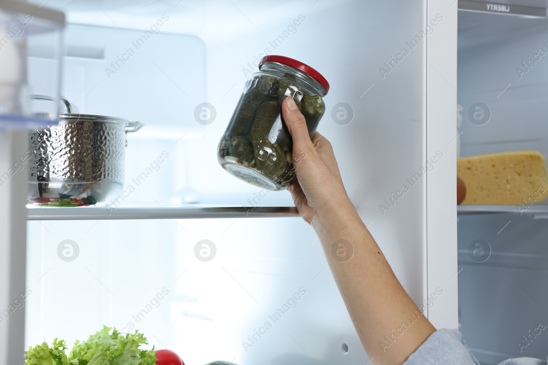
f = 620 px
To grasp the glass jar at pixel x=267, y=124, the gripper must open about 4 in.
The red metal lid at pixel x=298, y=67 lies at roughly 28 in from the camera.
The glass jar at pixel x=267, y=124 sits 28 in from the camera.
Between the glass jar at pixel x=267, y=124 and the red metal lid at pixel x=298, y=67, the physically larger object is the glass jar.
